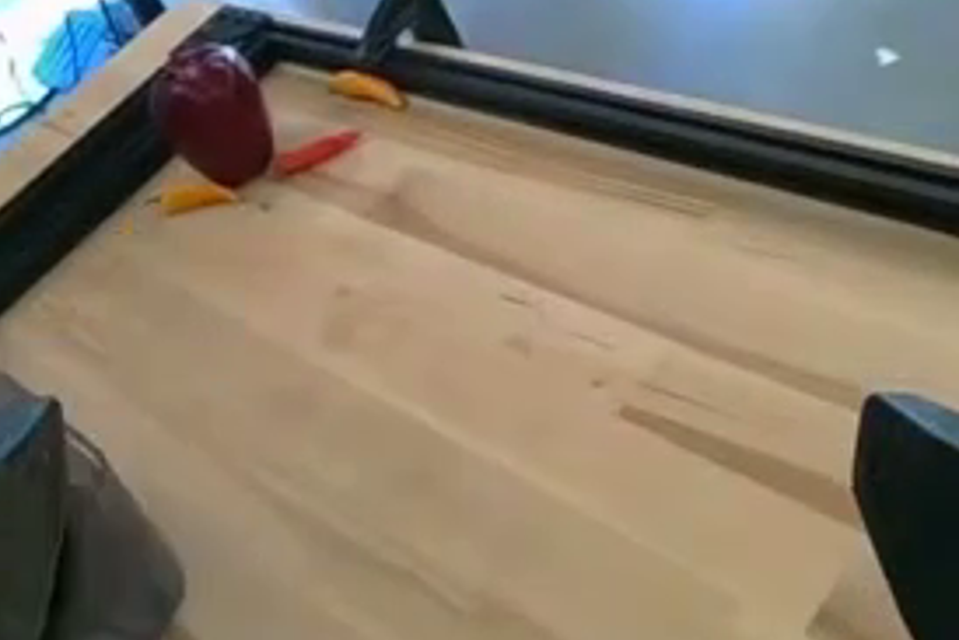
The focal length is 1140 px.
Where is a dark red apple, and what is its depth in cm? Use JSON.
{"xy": [204, 96], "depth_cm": 68.0}
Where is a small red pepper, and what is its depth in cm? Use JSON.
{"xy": [323, 148], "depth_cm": 69.7}
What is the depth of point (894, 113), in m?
1.772
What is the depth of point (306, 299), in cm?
61.1
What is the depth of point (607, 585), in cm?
42.1
